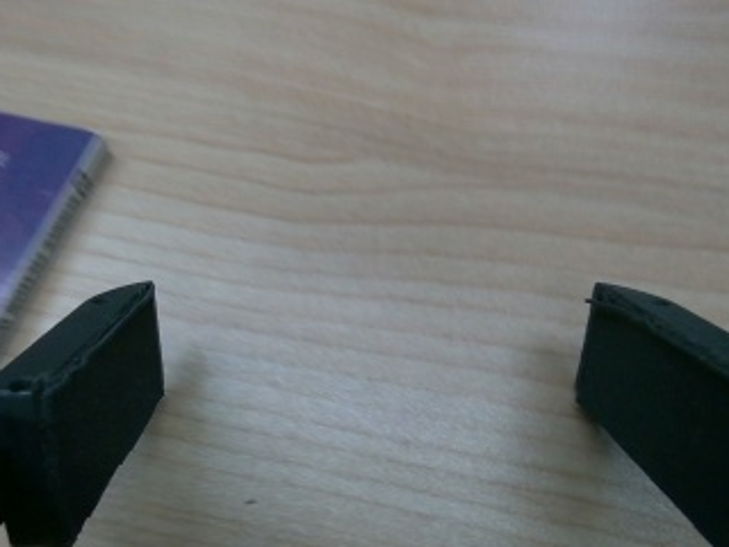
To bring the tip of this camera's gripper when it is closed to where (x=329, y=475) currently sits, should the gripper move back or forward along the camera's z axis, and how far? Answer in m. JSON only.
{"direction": "back", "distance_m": 0.020}

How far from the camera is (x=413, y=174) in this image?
5.03 inches

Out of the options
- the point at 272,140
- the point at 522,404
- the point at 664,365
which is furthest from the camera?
the point at 272,140

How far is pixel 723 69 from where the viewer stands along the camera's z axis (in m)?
0.152

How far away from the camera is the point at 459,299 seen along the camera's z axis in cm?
11.2

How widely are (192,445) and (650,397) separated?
0.078 metres

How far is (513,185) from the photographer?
0.419ft

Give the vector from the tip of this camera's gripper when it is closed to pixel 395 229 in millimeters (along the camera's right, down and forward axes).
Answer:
(8, -17, 7)

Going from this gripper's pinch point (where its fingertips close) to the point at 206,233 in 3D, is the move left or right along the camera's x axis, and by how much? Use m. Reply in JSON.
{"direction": "left", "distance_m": 0.038}

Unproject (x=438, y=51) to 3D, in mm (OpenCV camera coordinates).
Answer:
(22, -66, 150)

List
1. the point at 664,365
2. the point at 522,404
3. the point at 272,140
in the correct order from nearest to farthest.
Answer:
the point at 664,365, the point at 522,404, the point at 272,140

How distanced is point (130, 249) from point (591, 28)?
0.492 ft

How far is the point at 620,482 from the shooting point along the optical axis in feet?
0.318

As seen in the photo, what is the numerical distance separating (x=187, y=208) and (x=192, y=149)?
0.019 meters

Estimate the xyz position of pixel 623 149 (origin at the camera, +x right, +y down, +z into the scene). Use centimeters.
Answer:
(6.8, -3.3, 13.5)

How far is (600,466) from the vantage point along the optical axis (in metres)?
0.098

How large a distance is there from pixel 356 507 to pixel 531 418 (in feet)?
0.127

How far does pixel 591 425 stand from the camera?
0.101 meters

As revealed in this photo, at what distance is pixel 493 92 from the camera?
14.3 cm

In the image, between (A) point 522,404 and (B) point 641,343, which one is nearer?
(B) point 641,343

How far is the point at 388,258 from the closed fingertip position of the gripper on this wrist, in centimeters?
1.2

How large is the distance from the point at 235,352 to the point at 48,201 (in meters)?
0.057

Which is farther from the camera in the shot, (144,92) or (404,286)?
(144,92)

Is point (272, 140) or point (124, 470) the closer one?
point (124, 470)

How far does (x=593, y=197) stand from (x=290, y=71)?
89 millimetres

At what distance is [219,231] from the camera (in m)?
0.117

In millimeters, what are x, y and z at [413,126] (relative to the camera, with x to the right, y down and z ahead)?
(13, -40, 135)
